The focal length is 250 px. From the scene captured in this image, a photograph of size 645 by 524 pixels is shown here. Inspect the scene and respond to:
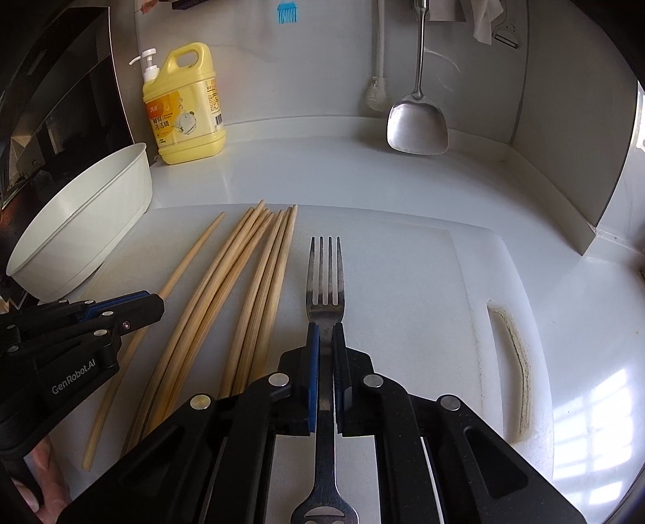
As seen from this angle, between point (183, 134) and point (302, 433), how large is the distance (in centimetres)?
45.0

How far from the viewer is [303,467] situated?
0.290ft

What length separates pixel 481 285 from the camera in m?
0.153

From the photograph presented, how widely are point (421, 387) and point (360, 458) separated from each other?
0.047m

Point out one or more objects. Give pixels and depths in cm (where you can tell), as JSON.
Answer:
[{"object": "steel spatula", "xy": [417, 121], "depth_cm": 28.9}, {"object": "yellow dish-soap jug", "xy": [185, 105], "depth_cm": 28.3}, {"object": "white cutting board", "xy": [403, 262], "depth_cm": 16.9}, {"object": "white bowl", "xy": [84, 225]}, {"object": "steel fork", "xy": [326, 313], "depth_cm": 13.8}]

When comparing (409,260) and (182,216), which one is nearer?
(409,260)

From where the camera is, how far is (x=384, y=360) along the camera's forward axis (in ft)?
0.405

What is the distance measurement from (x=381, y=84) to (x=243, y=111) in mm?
253

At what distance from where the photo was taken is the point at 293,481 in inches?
3.28

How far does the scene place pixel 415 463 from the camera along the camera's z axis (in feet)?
0.142

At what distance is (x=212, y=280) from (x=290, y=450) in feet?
0.382

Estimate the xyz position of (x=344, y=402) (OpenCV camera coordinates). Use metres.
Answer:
(0.007, 0.040, 0.072)

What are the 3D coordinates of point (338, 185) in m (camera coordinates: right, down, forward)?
(0.017, -0.098, 0.259)

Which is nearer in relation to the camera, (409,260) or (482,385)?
(482,385)

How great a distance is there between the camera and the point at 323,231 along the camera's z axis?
193 mm

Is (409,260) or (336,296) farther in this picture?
(409,260)

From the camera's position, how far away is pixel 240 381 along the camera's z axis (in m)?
0.112

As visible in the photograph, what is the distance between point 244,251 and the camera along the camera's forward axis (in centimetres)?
17.7
